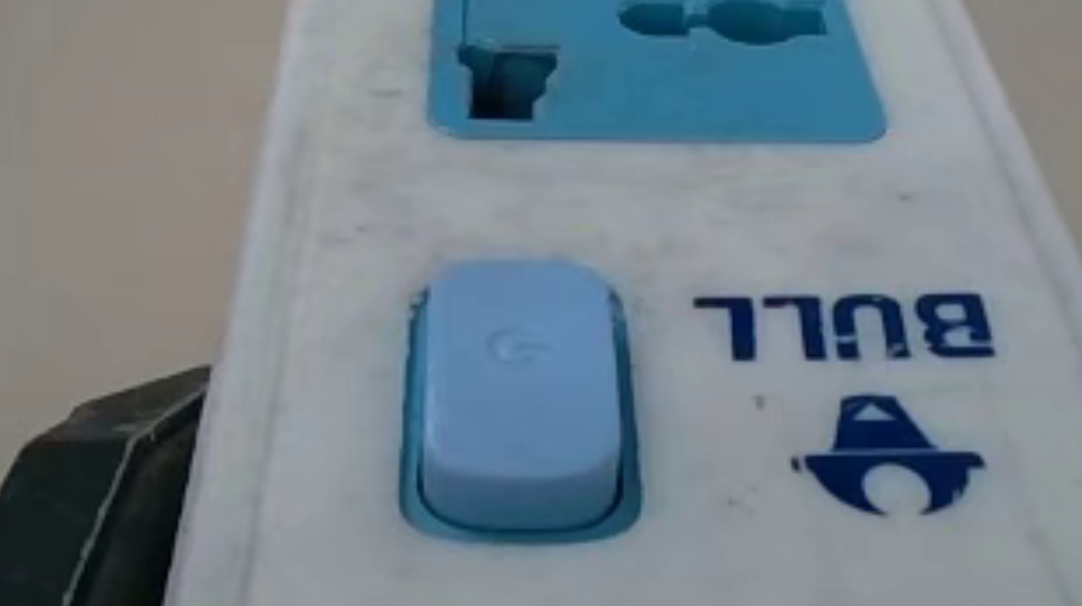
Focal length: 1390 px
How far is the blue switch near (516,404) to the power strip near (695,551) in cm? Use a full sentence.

The distance from the blue switch near (516,404) to the power strip near (695,551) is 1.1 cm.

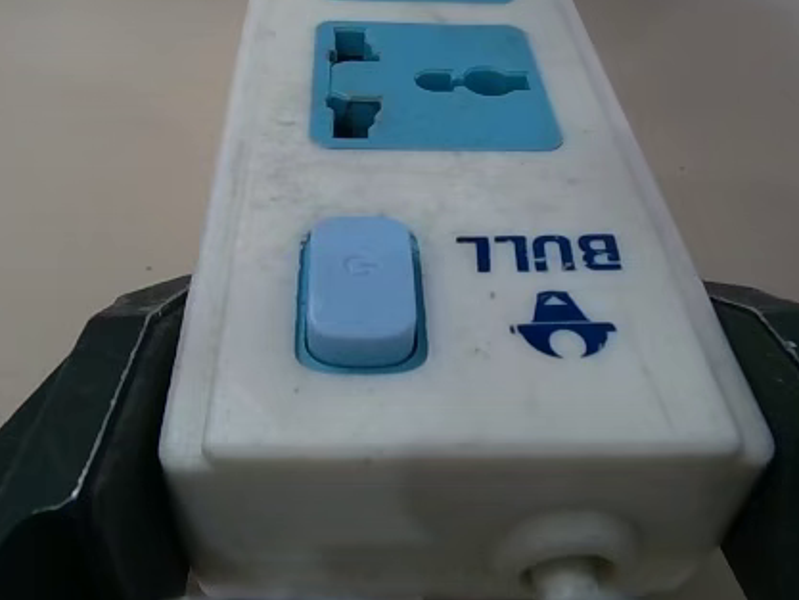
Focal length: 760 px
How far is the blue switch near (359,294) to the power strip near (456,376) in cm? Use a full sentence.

The distance from the blue switch near (359,294) to the power strip near (456,376) is 1.1 cm.

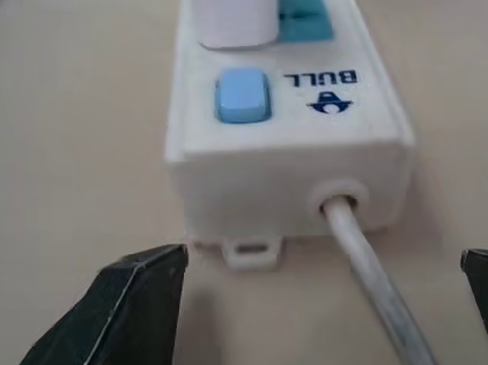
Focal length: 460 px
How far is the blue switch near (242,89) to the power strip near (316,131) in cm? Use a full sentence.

The distance from the blue switch near (242,89) to the power strip near (316,131) is 1.9 cm.

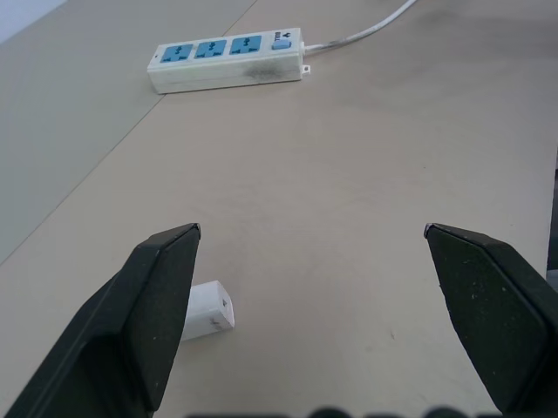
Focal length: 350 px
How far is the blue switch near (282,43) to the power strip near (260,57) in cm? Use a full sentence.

The distance from the blue switch near (282,43) to the power strip near (260,57) is 2.7 cm.

